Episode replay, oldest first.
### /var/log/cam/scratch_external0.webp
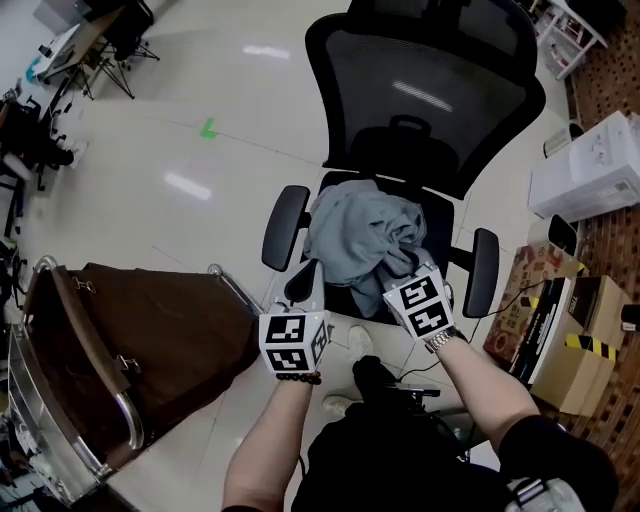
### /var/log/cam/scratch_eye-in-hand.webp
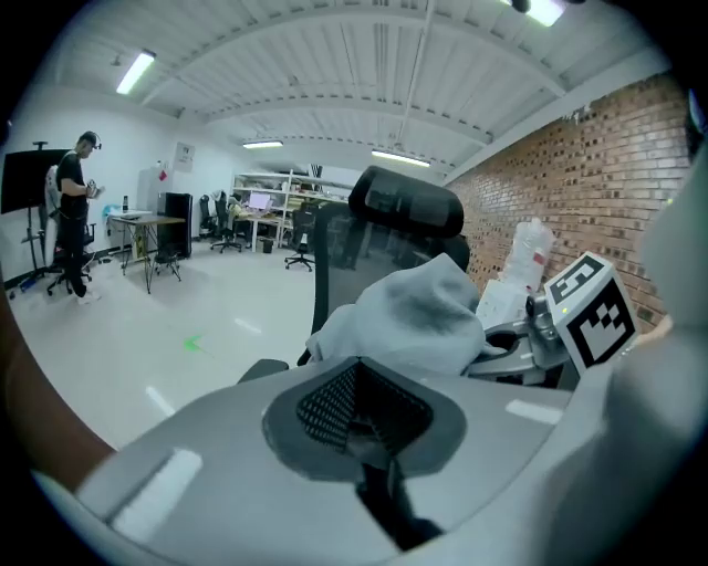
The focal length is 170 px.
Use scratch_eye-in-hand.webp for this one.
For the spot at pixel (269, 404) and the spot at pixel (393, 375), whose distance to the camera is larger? The spot at pixel (393, 375)
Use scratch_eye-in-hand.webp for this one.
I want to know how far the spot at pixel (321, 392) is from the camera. 0.068 metres
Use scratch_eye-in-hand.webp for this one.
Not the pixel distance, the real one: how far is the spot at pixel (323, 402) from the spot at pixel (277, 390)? 0.024 metres
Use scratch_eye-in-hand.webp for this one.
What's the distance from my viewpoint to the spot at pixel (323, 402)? 0.070 metres
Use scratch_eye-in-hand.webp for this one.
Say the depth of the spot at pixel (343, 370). 0.085 metres
